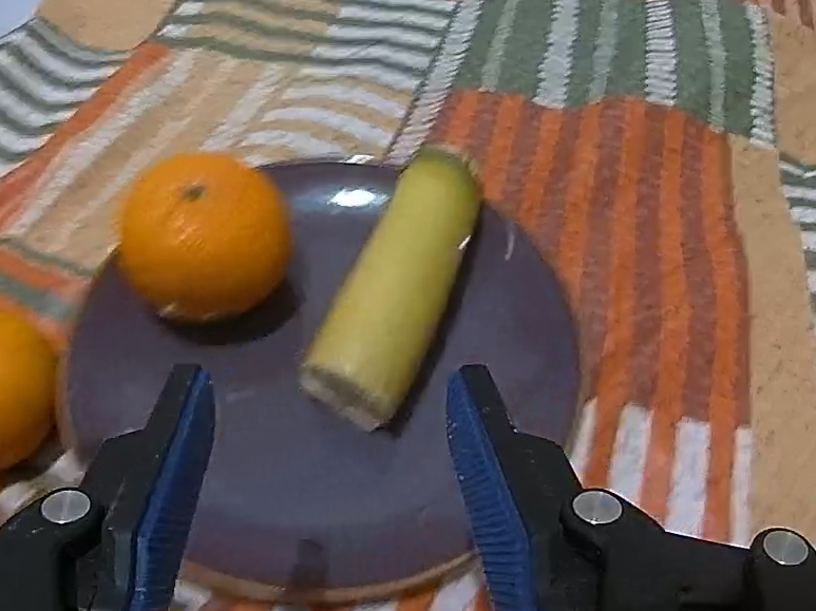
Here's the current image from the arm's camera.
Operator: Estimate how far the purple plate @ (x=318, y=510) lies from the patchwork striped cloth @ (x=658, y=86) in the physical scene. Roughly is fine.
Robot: They're about 28 cm apart.
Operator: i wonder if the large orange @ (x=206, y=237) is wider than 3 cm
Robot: yep
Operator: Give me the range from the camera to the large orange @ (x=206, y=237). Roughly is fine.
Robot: 23 cm, roughly.
